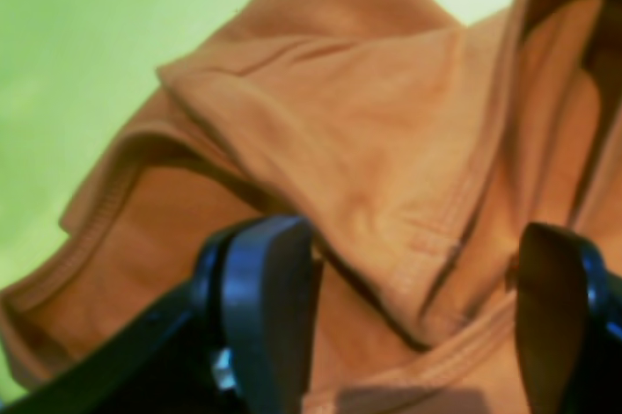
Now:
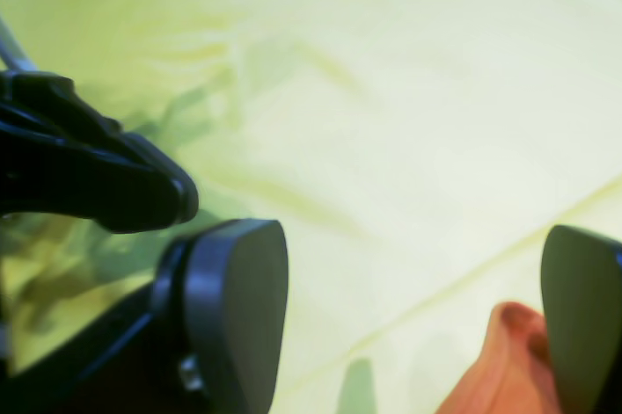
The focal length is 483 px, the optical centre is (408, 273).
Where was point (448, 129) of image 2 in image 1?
out of view
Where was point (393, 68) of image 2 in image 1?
out of view
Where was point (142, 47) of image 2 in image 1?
out of view
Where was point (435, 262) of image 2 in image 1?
out of view
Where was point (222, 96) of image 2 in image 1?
out of view
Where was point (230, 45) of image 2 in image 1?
out of view
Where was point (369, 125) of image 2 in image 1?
out of view
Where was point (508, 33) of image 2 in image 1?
out of view
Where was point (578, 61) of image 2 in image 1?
out of view
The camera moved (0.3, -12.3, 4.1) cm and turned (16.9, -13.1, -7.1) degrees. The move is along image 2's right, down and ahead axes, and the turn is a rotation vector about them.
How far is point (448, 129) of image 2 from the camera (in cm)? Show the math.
In image 1: out of view, so can't triangulate
Estimated depth ≈ 25.2 cm
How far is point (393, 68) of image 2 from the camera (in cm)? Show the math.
In image 1: out of view, so can't triangulate
Estimated depth ≈ 27.5 cm
